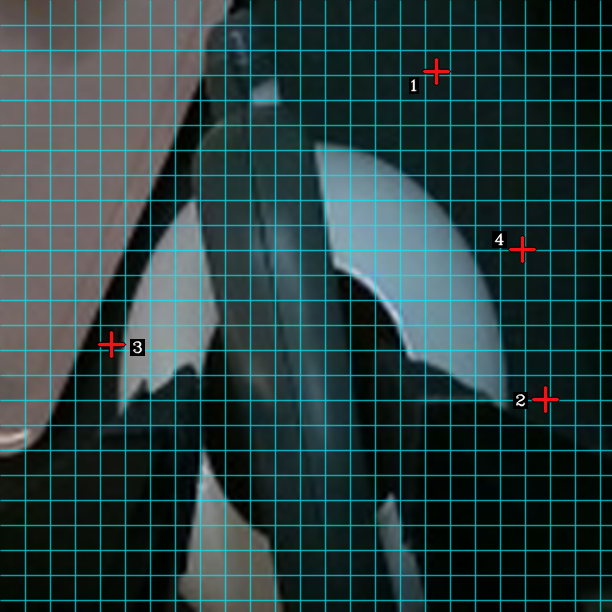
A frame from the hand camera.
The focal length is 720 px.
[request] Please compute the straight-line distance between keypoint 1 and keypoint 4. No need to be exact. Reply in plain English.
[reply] 6 cm or so.
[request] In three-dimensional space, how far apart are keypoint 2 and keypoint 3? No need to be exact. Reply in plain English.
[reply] Roughly 16 cm in a straight line.
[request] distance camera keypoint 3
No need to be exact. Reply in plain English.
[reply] About 26 cm from the camera.
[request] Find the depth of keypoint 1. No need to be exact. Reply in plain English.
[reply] Roughly 27 cm.
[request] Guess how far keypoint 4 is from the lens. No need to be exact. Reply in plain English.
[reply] 26 cm from the camera.
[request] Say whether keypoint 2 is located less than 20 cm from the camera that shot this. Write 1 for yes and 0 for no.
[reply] 0
